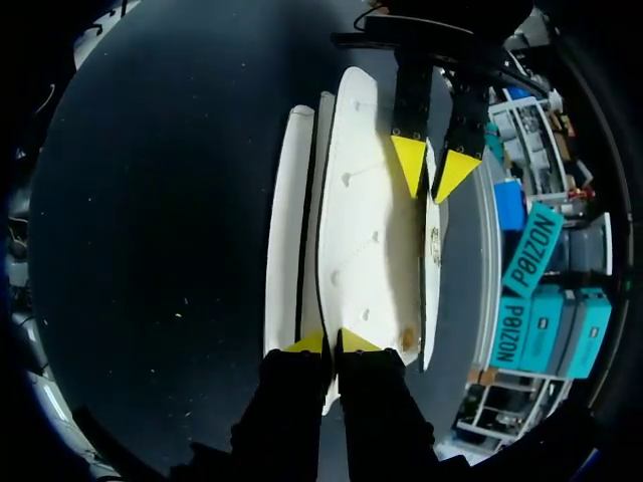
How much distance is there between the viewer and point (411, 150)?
0.110 metres

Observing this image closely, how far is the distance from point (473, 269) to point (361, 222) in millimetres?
373

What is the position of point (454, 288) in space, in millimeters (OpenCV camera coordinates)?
(197, 64, 303)

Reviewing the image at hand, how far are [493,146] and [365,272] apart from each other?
7.513ft

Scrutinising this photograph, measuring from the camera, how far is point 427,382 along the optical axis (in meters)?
0.264

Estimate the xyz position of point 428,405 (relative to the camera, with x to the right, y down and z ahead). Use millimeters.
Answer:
(170, 279, 278)

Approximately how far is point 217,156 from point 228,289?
85 millimetres

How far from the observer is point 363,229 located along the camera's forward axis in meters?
0.121

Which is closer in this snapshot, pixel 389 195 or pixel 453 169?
pixel 453 169

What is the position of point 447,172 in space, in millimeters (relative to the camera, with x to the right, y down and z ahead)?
(70, -48, 111)

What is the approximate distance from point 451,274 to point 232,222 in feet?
1.005

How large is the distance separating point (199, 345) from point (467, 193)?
47.7 centimetres

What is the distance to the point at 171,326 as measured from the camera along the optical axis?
0.093 m

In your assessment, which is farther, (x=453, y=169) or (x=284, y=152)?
(x=284, y=152)

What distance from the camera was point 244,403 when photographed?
0.114 meters

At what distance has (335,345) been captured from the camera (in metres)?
0.096

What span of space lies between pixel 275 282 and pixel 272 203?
53 mm

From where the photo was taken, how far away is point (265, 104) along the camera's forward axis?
0.423 ft

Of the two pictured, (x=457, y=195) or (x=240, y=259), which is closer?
(x=240, y=259)

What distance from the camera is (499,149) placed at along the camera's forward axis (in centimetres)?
141.1

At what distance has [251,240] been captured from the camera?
126 mm
